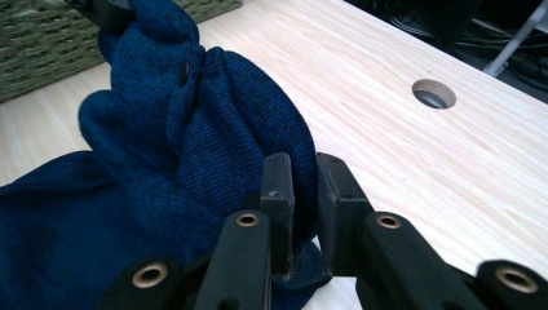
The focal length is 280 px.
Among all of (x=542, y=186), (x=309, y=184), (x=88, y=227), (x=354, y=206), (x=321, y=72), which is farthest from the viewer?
(x=321, y=72)

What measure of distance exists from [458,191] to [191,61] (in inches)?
9.83

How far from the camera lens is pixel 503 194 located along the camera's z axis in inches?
9.82

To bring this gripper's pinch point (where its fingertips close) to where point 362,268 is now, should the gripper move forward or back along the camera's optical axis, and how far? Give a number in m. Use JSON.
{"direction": "back", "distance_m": 0.041}

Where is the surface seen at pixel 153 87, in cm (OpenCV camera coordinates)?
(-5.0, -2.8, 11.7)

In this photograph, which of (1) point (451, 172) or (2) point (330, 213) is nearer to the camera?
(2) point (330, 213)

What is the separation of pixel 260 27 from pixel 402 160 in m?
0.260

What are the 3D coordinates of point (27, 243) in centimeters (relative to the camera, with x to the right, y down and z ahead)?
(-18.5, 6.7, 21.0)

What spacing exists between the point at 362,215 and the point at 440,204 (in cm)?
21.0

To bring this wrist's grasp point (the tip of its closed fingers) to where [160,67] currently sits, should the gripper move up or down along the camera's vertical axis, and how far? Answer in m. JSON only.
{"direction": "up", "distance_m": 0.044}

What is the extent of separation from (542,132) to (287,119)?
333mm

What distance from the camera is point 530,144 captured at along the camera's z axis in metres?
0.283

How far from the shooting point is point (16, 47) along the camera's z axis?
274 mm

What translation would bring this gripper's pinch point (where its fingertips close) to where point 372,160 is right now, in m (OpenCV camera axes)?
(0.085, -0.001, 0.154)

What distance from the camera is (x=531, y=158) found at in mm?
273

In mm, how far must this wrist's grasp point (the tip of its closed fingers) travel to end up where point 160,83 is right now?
67

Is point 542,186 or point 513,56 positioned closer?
point 542,186

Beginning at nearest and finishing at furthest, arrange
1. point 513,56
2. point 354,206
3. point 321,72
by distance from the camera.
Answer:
point 354,206 → point 321,72 → point 513,56

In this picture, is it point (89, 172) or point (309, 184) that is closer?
point (309, 184)

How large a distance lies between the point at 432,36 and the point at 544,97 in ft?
2.070

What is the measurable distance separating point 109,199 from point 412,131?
0.294 metres

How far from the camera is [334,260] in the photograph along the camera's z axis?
7.6 cm

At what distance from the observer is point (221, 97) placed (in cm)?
10.9

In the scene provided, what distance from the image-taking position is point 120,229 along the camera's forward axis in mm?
222

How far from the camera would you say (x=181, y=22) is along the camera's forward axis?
0.119 m

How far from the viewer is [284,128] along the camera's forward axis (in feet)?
0.345

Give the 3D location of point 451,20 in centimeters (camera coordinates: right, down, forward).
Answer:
(95.4, -72.2, 149.2)
